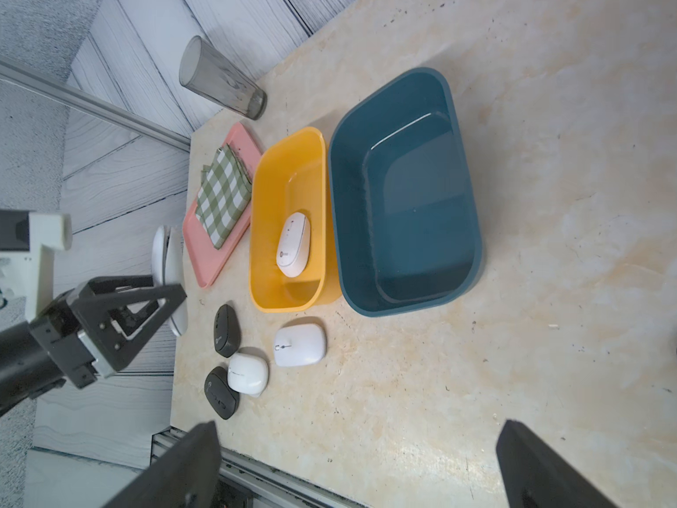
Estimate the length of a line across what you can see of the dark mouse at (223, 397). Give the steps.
Actual size: about 8.2 cm
Opposite edges: (210, 372), (232, 414)
Size in pixels = sqrt((232 - 210)^2 + (414 - 372)^2) = 47 px
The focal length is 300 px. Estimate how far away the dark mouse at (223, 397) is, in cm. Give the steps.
Depth = focal length * actual size / size in pixels = 300 * 8.2 / 47 = 52.3 cm
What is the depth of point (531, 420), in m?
0.272
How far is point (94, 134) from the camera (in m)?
0.678
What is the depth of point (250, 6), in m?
0.511
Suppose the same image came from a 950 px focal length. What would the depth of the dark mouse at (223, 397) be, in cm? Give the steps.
Depth = focal length * actual size / size in pixels = 950 * 8.2 / 47 = 165.7 cm
